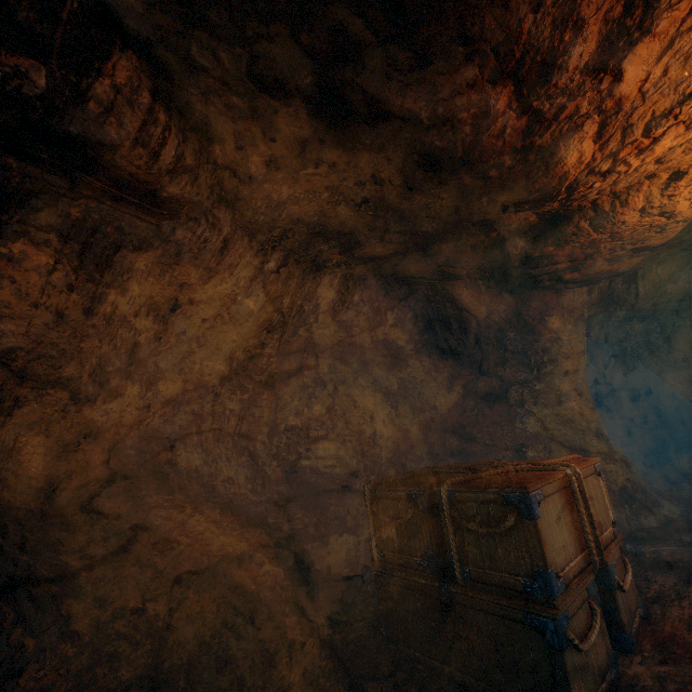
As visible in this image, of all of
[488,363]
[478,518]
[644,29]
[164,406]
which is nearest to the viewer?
[644,29]

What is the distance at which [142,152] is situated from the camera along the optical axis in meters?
2.71

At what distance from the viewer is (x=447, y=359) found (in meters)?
7.92

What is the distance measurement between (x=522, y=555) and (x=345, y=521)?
393 centimetres

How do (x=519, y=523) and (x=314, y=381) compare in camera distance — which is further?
(x=314, y=381)

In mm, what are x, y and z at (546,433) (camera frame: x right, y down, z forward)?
(4373, 1898, 7543)

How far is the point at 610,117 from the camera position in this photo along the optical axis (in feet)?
9.48

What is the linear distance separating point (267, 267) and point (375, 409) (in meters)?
3.73

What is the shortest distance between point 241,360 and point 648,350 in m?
12.7

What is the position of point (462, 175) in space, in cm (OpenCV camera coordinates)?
(113, -166, 337)

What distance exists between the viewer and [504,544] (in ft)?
10.1

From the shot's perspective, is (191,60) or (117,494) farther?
(117,494)

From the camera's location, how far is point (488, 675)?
9.95ft

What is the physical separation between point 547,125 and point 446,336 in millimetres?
5105

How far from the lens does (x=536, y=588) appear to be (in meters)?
2.82

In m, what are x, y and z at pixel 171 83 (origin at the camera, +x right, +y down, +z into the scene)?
(-1.40, -2.10, 2.77)

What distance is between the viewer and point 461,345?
7.77 metres

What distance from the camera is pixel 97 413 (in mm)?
3891

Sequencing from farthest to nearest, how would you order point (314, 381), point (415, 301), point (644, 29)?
point (415, 301) > point (314, 381) > point (644, 29)

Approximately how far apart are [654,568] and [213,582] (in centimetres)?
596

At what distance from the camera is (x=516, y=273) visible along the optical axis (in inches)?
257

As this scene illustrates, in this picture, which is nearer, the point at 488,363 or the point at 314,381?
the point at 314,381

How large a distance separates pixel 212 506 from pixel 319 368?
3167mm
